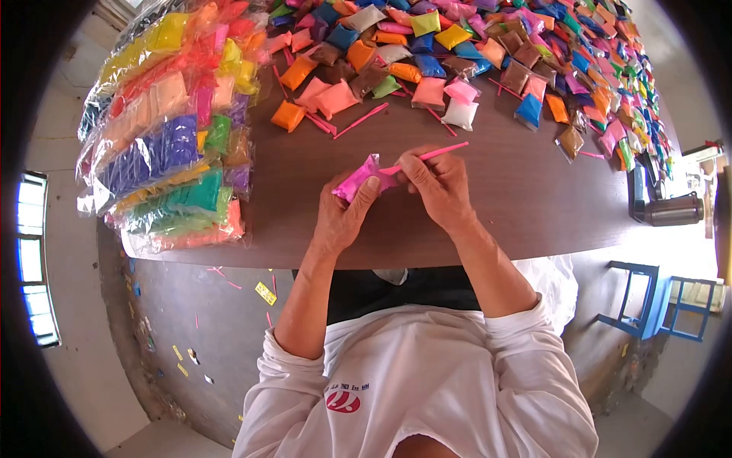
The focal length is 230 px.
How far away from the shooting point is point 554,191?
333mm

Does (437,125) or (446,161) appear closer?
(446,161)

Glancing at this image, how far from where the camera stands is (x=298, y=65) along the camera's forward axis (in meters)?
0.335

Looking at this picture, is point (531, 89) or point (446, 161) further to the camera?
point (531, 89)

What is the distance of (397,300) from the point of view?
0.456m

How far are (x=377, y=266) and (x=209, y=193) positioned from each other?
0.268 m

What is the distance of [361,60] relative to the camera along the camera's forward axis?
1.077 feet

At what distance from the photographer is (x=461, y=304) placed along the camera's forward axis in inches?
17.38

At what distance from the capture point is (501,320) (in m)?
0.295

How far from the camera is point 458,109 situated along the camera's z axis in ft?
1.032

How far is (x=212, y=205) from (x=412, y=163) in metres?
0.268

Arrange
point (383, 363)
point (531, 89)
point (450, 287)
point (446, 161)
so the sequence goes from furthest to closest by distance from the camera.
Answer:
point (450, 287) > point (531, 89) > point (383, 363) > point (446, 161)

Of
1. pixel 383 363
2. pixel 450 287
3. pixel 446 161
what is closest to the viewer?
pixel 446 161

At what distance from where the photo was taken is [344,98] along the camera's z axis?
0.332 meters

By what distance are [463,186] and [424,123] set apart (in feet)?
0.480

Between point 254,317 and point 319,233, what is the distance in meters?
1.029

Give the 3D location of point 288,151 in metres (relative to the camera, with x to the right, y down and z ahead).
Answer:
(-0.151, -0.124, 0.362)

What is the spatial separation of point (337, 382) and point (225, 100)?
0.442 m

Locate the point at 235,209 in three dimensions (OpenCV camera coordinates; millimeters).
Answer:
(-235, -26, 334)

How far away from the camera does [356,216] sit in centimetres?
27.5

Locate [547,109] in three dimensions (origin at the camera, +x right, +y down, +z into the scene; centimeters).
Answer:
(33.5, -22.8, 32.8)

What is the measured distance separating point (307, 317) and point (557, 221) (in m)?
0.449

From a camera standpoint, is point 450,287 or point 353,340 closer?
point 353,340
